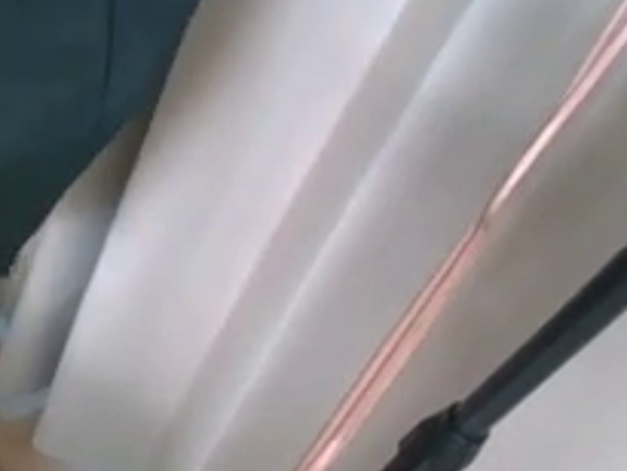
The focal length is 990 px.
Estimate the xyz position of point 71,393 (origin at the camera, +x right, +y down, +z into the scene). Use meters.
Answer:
(-0.307, 0.199, 1.229)

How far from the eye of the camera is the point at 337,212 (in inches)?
30.57

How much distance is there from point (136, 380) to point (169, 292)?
7.09 inches

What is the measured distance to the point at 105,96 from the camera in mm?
590

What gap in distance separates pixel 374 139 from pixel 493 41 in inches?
5.09

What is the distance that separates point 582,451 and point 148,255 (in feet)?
1.58

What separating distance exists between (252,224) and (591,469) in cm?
37.5

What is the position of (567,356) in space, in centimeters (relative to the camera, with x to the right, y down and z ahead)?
(11.4, 5.5, 45.0)

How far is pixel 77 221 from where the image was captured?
1.07 m

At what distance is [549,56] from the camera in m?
0.62

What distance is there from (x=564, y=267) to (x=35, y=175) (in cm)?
35.5

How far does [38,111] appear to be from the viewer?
0.58 metres

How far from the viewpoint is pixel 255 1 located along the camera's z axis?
0.79 m

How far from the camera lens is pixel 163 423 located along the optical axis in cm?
118.1

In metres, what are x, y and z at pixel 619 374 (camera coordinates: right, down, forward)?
(0.208, 0.096, 0.680)

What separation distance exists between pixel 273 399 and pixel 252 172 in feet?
0.72

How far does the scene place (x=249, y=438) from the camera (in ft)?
3.29

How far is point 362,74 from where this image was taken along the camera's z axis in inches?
30.80
